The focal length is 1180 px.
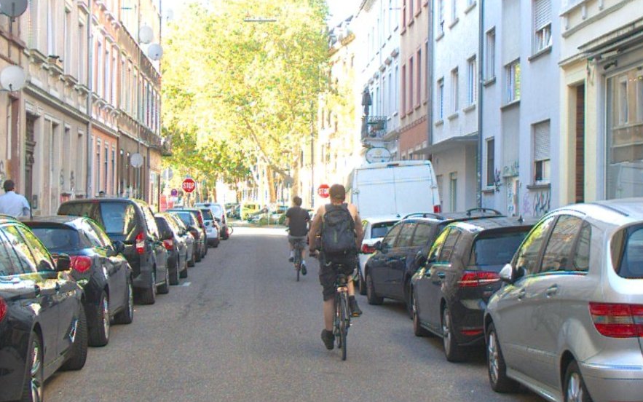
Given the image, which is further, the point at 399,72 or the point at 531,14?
the point at 399,72

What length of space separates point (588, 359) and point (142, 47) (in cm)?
5360

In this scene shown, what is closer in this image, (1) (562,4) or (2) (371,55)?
(1) (562,4)

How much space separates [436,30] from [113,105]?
13494mm

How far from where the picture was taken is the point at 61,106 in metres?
34.0

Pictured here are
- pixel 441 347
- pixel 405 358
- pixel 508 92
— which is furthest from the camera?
pixel 508 92

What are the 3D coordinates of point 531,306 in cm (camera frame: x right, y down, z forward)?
(159, 76, 894)

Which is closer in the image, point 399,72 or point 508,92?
point 508,92

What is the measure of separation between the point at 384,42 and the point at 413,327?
1601 inches

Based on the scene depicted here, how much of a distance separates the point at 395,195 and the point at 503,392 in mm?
16122

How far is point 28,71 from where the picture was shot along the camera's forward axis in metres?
29.8

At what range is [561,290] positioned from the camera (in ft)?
27.0

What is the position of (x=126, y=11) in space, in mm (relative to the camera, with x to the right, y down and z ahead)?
(-8651, -8014, 51881)

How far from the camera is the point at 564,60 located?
2280cm

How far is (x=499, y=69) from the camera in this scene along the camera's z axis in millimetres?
29487

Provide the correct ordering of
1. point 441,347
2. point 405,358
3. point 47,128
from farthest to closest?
point 47,128, point 441,347, point 405,358

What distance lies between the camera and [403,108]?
161ft

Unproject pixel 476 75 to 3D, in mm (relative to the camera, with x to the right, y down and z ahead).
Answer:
(4358, -3375, 33331)

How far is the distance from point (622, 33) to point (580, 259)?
11.4 meters

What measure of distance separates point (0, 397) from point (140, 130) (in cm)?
5050

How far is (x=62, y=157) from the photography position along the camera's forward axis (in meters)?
34.9

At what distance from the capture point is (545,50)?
24561mm

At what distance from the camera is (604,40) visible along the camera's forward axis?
771 inches
